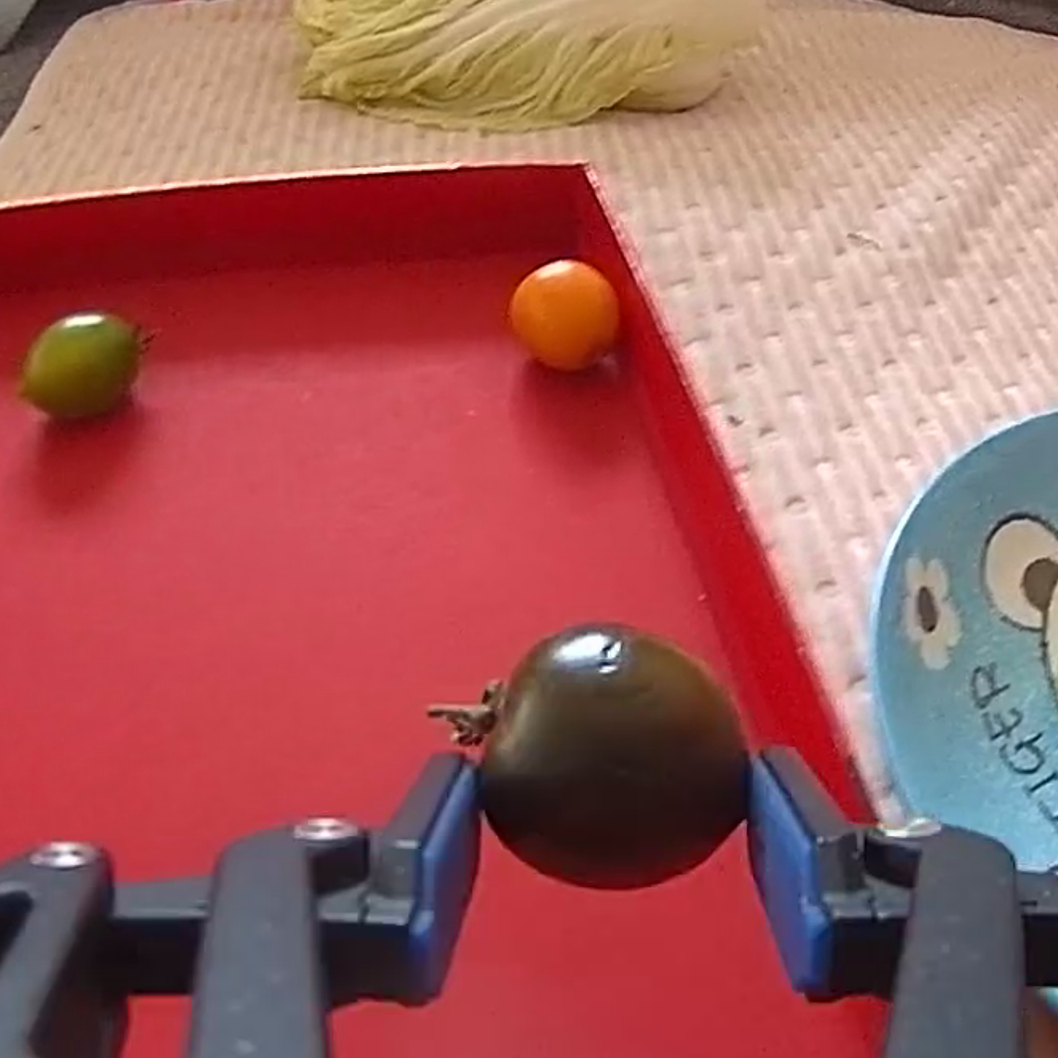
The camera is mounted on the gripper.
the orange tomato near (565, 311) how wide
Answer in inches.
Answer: About 1.2 in.
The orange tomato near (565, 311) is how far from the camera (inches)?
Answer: About 13.3 in.
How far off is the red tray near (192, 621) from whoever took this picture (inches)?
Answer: About 10.7 in.
